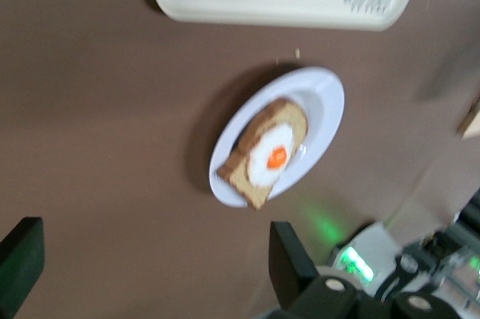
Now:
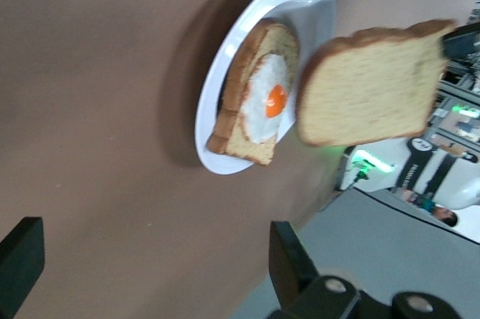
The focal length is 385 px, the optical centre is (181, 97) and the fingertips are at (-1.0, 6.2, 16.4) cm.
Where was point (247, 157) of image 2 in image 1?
[244, 194]
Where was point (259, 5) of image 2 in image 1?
[286, 84]
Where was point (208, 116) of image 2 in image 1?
[224, 151]
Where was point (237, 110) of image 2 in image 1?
[246, 152]
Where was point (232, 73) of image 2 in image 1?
[250, 125]
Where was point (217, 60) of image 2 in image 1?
[242, 111]
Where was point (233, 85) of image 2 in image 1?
[248, 134]
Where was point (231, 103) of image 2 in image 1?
[243, 146]
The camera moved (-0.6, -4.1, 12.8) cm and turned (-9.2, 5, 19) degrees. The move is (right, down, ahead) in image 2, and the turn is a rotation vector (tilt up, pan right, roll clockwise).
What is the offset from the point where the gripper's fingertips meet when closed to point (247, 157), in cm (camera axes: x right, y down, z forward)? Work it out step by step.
In image 1: (244, 194)
Lens distortion: small
With the camera's turn undone = (244, 194) rotated by (9.2, -5, -19) degrees = (226, 111)
Disparity in y = 111 - 157 = -46 px
Pixels from centre = 111 - 97 = 14 px
Depth = (focal length * move down - pixels from centre * move ahead) / disparity = (385 * (-4.1) - 14 * 12.8) / (-46) = (-1578.5 - 179.2) / (-46) = -1757.7 / (-46) = 38.2 cm
Right of the camera = (x - centre x) * depth / focal length = (247 - 181) * 38.2 / 385 = 6.5 cm
Down from the camera = (y - centre y) * depth / focal length = (157 - 97) * 38.2 / 385 = 6.0 cm
From the fingertips = (right, down, depth) - fingertips = (6.5, 6.0, 38.2) - (-1.0, 6.2, 16.4) = (7.5, -0.2, 21.8) cm
Between the fingers? no
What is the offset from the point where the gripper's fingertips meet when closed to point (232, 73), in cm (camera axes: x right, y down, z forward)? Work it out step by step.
In image 1: (250, 125)
Lens distortion: small
With the camera's turn undone = (250, 125) rotated by (9.2, -5, -19) degrees = (212, 46)
Disparity in y = 46 - 73 = -27 px
Pixels from centre = 46 - 97 = -51 px
Depth = (focal length * move down - pixels from centre * move ahead) / disparity = (385 * (-4.1) - (-51) * 12.8) / (-27) = (-1578.5 - (-652.8)) / (-27) = -925.7 / (-27) = 34.3 cm
Right of the camera = (x - centre x) * depth / focal length = (232 - 181) * 34.3 / 385 = 4.5 cm
Down from the camera = (y - centre y) * depth / focal length = (73 - 97) * 34.3 / 385 = -2.1 cm
From the fingertips = (right, down, depth) - fingertips = (4.5, -2.1, 34.3) - (-1.0, 6.2, 16.4) = (5.5, -8.3, 17.9) cm
Between the fingers? no
